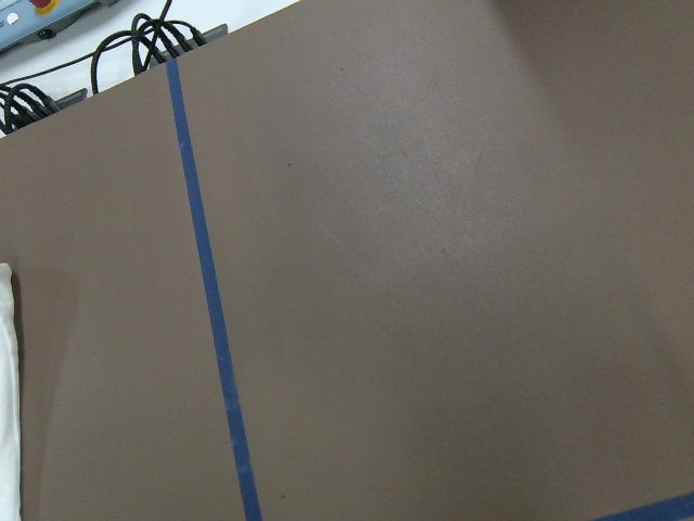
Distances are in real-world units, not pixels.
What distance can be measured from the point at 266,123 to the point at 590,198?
22.8 centimetres

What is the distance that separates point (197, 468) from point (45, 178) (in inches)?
10.74

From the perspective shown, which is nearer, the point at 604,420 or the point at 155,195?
the point at 604,420

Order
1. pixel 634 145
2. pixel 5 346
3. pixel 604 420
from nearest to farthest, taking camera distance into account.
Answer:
1. pixel 604 420
2. pixel 634 145
3. pixel 5 346

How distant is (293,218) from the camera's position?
34.5 cm

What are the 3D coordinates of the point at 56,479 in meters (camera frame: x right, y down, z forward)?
(-0.195, 0.147, 0.333)

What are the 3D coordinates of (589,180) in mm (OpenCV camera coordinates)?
(145, -47, 302)

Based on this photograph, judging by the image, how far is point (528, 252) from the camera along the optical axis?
29.9cm

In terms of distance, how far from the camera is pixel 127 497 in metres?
0.317

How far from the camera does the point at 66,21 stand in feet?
1.987

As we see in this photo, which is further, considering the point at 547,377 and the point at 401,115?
the point at 401,115

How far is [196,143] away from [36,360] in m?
0.198

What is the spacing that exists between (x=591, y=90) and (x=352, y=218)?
0.172 metres

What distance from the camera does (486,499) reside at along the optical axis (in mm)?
267

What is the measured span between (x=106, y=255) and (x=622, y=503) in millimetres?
365

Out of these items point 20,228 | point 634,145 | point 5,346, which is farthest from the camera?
point 20,228

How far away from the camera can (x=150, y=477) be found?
1.041 ft

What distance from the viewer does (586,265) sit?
28.8cm

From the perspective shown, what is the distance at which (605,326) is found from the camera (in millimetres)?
276

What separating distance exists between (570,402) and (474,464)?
0.203 feet

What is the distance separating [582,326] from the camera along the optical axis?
0.279 m

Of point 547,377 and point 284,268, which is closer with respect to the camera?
point 547,377

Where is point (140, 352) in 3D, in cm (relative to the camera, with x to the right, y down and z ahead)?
(-14.3, 6.4, 34.5)
